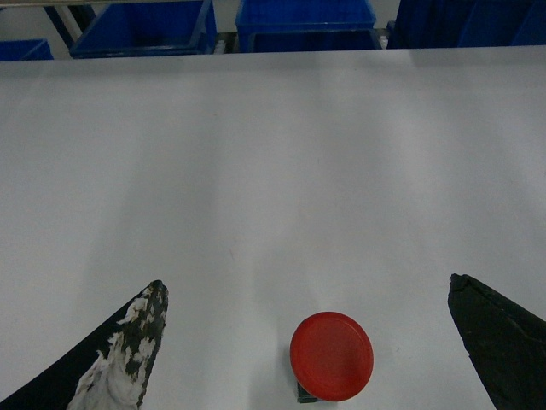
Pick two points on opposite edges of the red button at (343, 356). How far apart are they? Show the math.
True span ≈ 3.9 cm
Edges: (290, 358), (373, 355)
Span in pixels = √((373 − 290)² + (358 − 355)²) = 83 px
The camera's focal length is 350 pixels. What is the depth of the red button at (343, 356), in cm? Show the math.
Depth = focal length × true span / span in pixels = 350 × 3.9 / 83 = 16.4 cm
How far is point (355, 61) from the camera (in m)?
0.406
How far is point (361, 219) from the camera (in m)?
0.283
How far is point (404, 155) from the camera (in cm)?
32.3
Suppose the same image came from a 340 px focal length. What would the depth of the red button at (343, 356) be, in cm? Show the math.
Depth = focal length × true span / span in pixels = 340 × 3.9 / 83 = 16.0 cm
